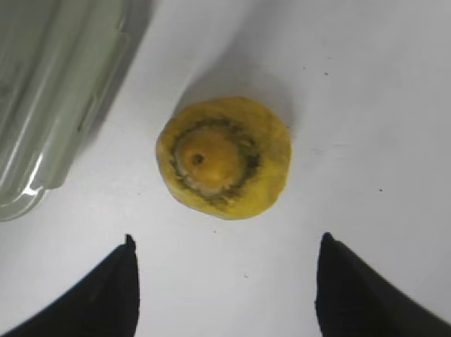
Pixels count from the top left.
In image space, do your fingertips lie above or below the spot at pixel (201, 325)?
above
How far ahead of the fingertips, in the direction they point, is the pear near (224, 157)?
approx. 76 mm
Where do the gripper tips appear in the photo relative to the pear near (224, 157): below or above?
below
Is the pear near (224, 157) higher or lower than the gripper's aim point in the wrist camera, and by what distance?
up 7 mm
